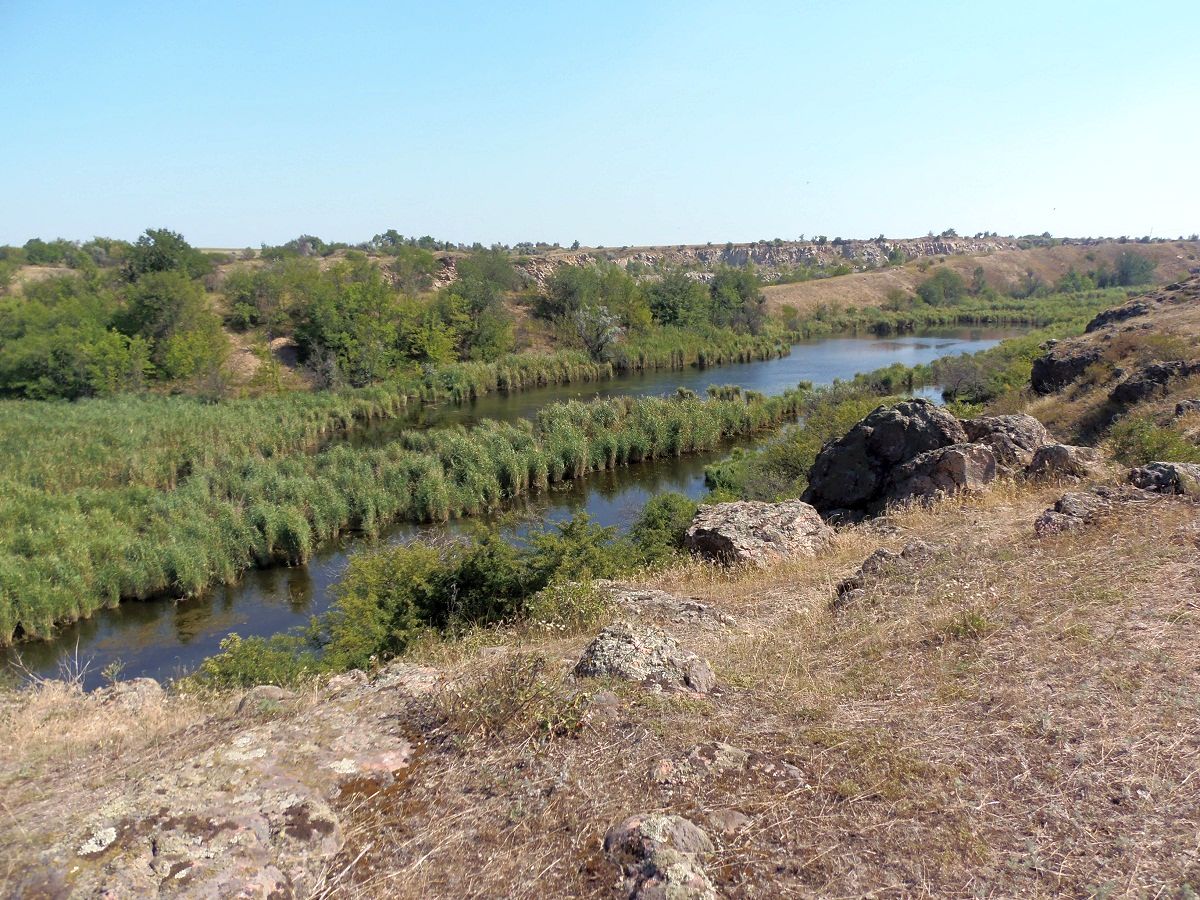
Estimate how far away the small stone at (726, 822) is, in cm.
356.8
